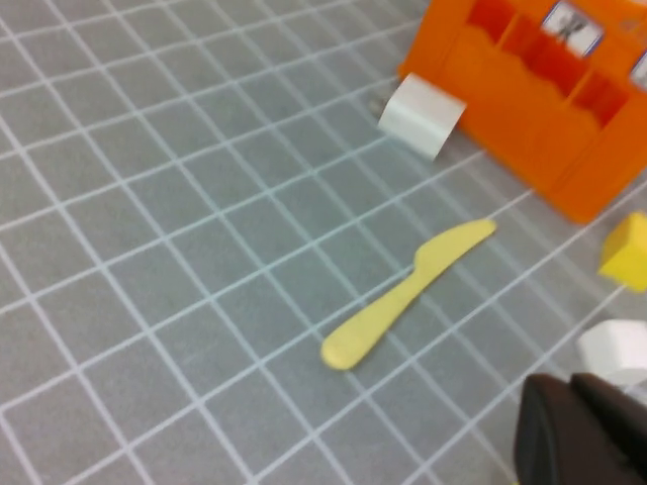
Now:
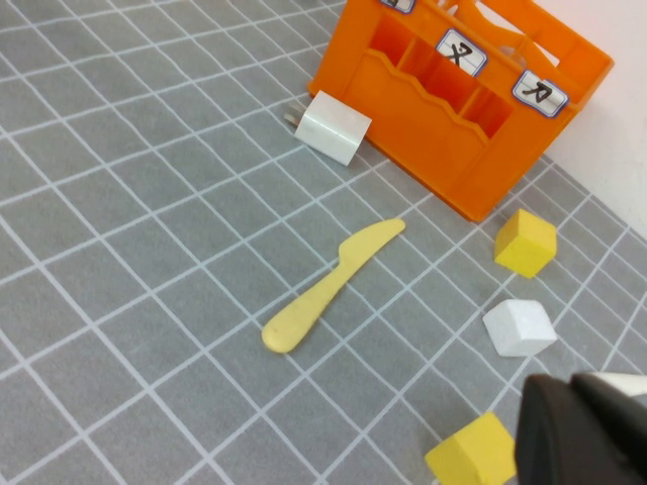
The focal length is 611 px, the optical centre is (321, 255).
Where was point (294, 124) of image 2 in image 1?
[378, 114]
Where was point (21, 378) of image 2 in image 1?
[72, 385]
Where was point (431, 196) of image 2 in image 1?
[530, 193]
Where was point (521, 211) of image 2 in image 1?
[634, 215]
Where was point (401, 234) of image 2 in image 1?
[490, 238]
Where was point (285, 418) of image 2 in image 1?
[339, 443]
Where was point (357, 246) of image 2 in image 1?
[436, 251]
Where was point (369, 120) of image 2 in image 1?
[463, 107]
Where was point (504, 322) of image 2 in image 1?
[603, 346]
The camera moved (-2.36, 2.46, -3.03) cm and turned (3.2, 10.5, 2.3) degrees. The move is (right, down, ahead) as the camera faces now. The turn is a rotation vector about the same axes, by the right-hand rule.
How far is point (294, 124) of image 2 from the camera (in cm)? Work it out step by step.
In image 1: (378, 114)
Lens distortion: small
Corrected for the turn = (378, 114) rotated by (-3.2, -10.5, -2.3) degrees = (261, 150)
Shift in x = 261 - 294 = -33 px
Pixels from centre = 261 - 321 = -60 px
Depth = (focal length * move right - pixels from centre * move ahead) / shift = (611 * (-2.36) - (-60) * (-3.03)) / (-33) = (-1441.96 - 181.8) / (-33) = -1623.76 / (-33) = 49.2 cm
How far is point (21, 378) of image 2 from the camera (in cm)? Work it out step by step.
In image 1: (72, 385)
Lens distortion: small
Corrected for the turn = (72, 385) rotated by (-3.2, -10.5, -2.3) degrees = (-69, 450)
Shift in x = -69 - 21 = -90 px
Pixels from centre = -69 - 321 = -390 px
Depth = (focal length * move right - pixels from centre * move ahead) / shift = (611 * (-2.36) - (-390) * (-3.03)) / (-90) = (-1441.96 - 1181.7) / (-90) = -2623.66 / (-90) = 29.2 cm
